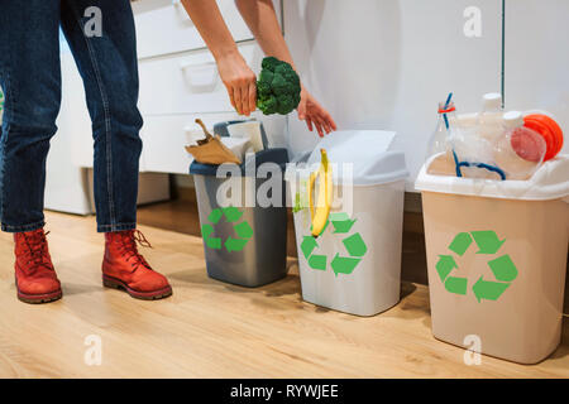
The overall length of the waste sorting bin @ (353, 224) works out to 0.37 metres.
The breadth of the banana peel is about 0.05 metres.
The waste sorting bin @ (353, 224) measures 0.22 metres across.
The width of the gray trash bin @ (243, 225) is 0.20 metres.
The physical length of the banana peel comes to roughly 0.18 metres.
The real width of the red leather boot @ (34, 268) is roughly 0.08 metres.
